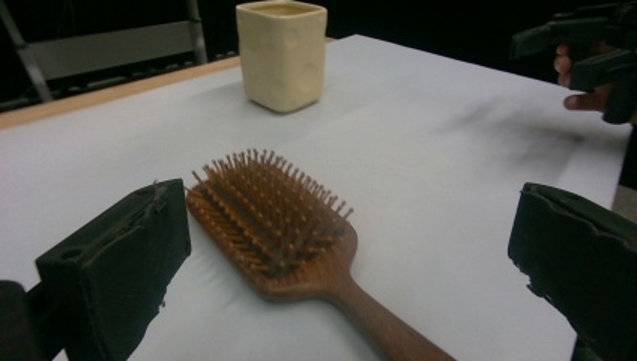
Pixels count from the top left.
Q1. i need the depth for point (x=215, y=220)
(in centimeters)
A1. 23.3

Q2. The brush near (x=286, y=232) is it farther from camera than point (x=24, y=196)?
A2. no

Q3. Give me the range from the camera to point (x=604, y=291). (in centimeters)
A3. 6.2

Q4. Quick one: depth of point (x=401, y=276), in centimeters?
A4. 22.0

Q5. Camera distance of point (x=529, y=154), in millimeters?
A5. 350

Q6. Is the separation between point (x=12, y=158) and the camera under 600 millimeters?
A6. yes

